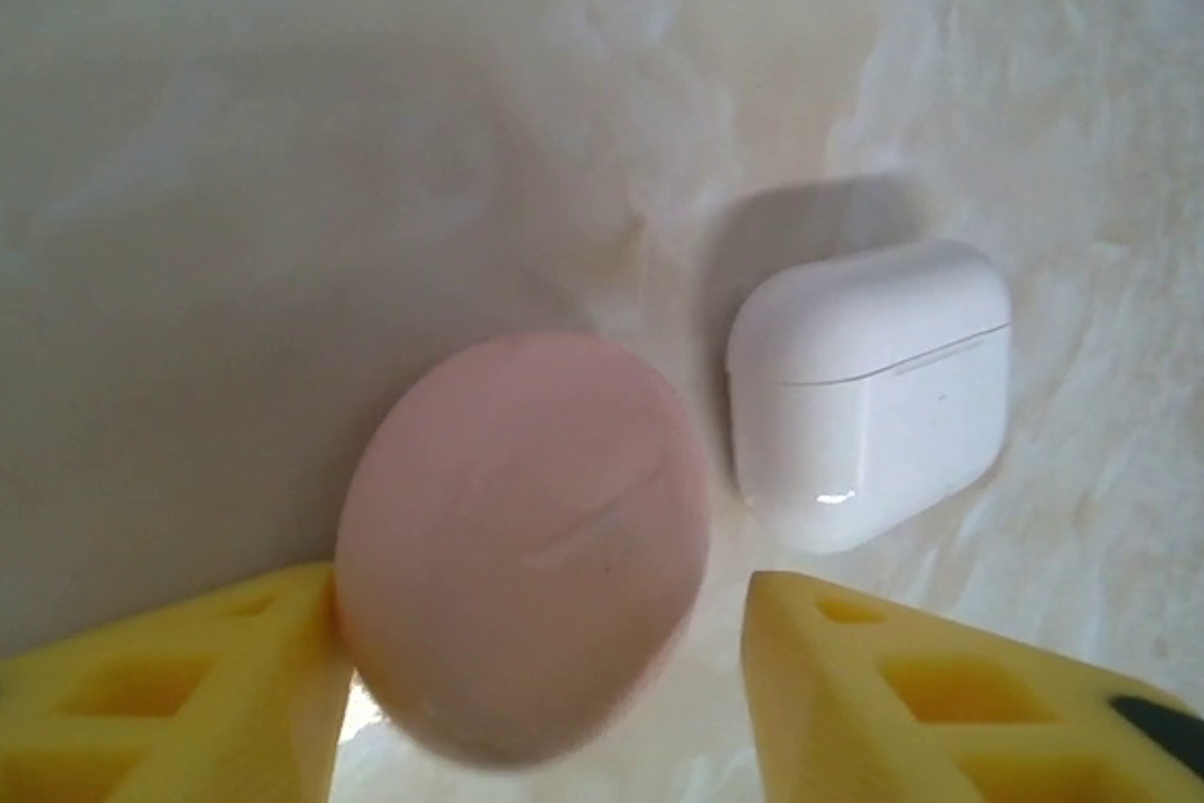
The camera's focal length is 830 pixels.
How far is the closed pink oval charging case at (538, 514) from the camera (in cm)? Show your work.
Actual size ≈ 4.7 cm
Opposite edges: (394, 719), (646, 363)
Size in pixels = √((646 − 394)² + (719 − 363)²) = 436 px
Distance = focal length × actual size / size in pixels = 830 × 4.7 / 436 = 8.9 cm
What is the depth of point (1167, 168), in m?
0.224
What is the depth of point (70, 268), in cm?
7.8
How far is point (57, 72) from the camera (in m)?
0.076
